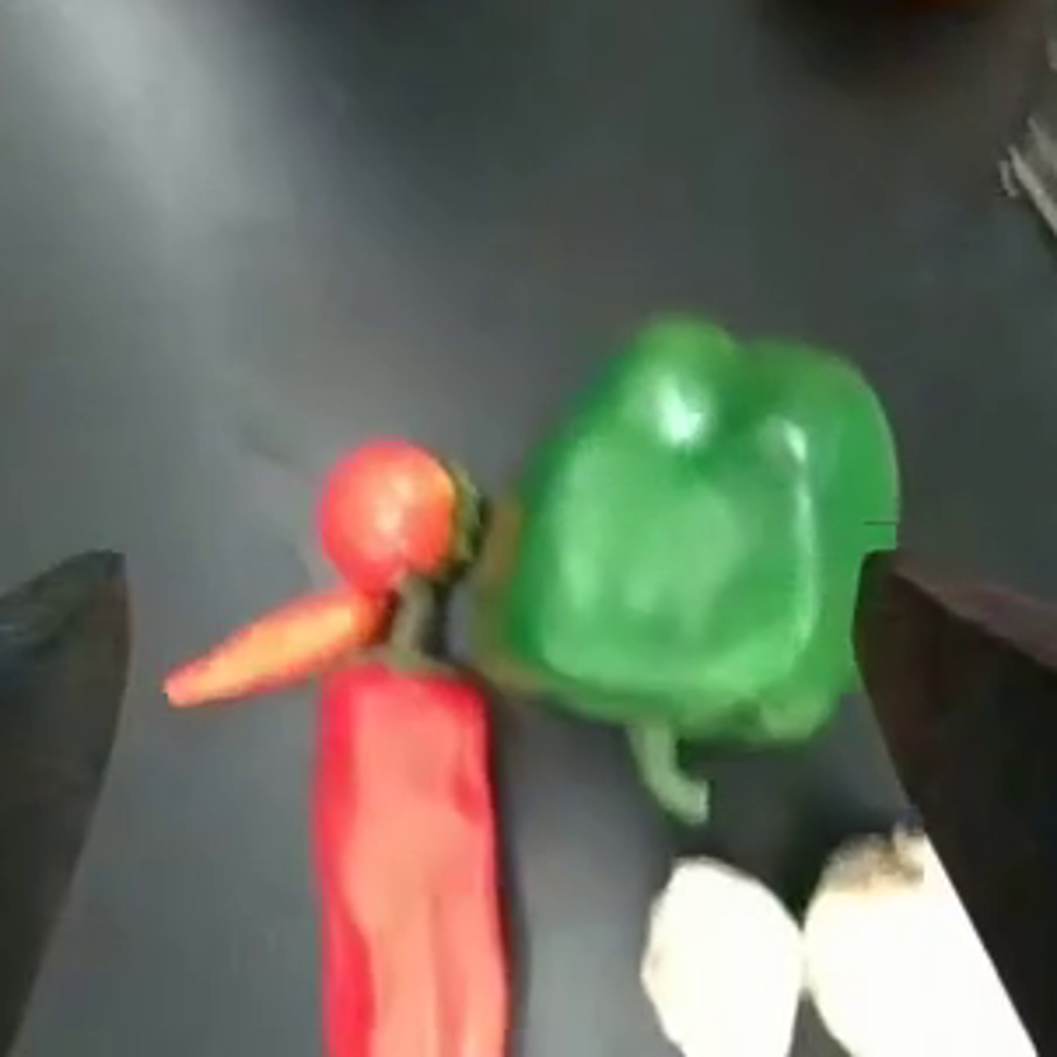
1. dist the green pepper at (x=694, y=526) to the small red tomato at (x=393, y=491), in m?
0.076 m
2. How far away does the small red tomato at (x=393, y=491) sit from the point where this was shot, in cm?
About 24.6 cm from the camera.
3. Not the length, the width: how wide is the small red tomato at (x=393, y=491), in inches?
roughly 1.2 in
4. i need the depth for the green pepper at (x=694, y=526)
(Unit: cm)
Close to 19.0 cm.
